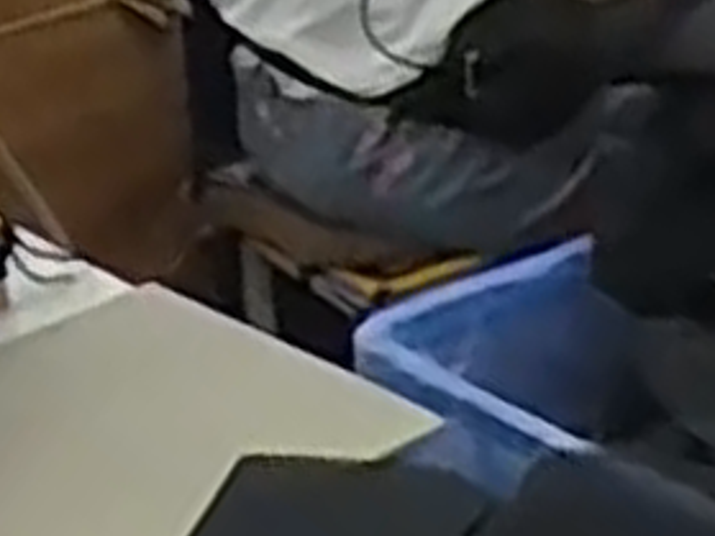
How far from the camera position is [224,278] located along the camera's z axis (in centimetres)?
212.5

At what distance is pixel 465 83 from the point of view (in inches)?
68.95

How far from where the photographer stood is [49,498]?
0.875m

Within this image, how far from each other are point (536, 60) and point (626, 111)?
3.76 inches

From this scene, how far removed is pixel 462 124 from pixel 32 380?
2.871 ft

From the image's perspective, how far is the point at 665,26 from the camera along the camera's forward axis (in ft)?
5.386

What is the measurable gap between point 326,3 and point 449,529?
3.917 ft

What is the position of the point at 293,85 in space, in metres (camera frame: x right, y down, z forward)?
(-0.062, -0.176, 1.826)

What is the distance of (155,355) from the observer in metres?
0.976

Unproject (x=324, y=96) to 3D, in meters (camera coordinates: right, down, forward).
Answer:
(-0.032, -0.165, 1.815)

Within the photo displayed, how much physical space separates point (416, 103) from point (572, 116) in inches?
5.67

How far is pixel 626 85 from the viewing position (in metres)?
1.738

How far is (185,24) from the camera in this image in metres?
2.093

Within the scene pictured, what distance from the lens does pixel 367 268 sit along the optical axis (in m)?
1.822

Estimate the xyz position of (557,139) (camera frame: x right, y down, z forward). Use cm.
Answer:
(18.4, -11.9, 176.6)

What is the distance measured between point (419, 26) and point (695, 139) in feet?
1.229

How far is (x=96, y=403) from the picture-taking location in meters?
0.943

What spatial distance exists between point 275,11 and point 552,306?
1.678 feet
